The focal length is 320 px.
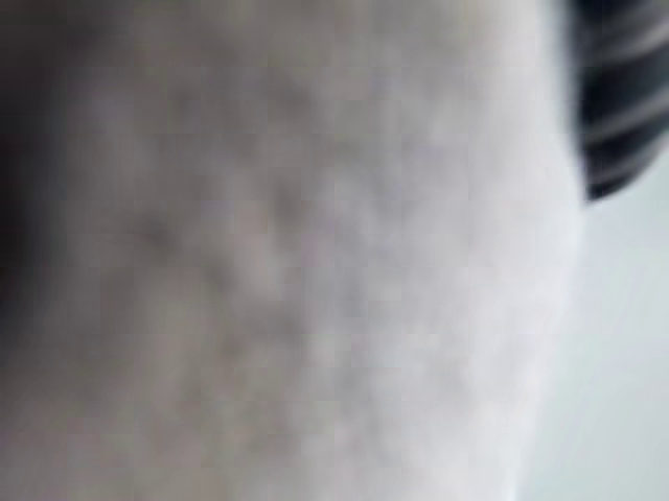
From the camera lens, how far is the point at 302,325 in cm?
5.6

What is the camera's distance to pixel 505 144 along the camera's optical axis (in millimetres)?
63

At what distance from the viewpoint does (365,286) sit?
6.2cm

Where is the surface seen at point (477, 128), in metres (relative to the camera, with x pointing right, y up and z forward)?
(0.030, 0.029, 0.071)

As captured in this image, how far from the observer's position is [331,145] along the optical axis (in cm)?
5.8

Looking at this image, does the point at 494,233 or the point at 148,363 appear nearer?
the point at 148,363

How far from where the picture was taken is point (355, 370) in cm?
6.1

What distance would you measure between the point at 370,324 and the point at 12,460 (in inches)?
2.11

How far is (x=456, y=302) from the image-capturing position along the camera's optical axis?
0.07m

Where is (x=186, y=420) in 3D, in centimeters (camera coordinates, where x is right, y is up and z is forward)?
(-2.3, -2.3, 4.6)

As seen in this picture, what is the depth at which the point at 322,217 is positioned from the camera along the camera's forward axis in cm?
5.8

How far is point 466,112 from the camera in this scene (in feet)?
0.23

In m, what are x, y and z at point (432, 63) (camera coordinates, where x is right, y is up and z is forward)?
(0.019, 0.042, 0.067)

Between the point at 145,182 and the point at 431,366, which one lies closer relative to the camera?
the point at 145,182

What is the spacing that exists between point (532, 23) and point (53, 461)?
0.10 m

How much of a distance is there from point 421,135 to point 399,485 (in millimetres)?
73

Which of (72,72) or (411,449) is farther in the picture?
(411,449)

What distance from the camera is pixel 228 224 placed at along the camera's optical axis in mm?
51

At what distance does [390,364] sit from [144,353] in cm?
4.3

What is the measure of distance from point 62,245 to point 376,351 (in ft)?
0.17

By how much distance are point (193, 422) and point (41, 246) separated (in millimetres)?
31
